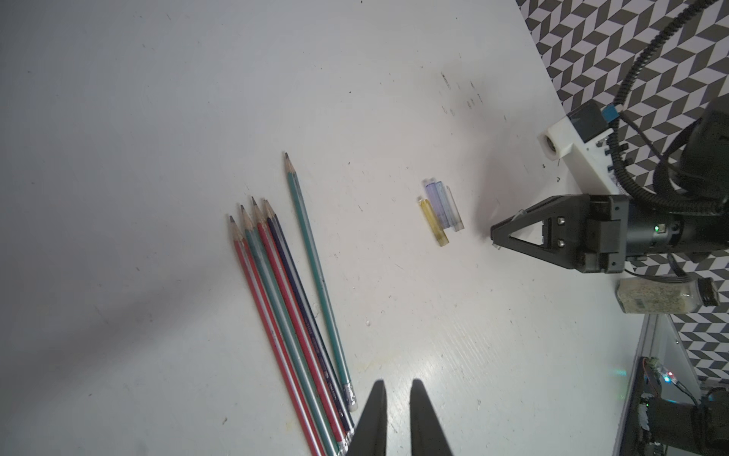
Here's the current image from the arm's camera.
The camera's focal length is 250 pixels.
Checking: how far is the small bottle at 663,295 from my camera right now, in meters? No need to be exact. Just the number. 0.42
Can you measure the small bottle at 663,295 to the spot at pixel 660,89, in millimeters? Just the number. 340
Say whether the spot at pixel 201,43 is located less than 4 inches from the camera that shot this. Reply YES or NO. NO
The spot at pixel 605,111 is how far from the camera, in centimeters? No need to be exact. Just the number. 24
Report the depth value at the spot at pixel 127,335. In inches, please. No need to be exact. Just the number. 5
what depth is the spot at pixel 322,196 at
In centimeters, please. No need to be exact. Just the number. 21
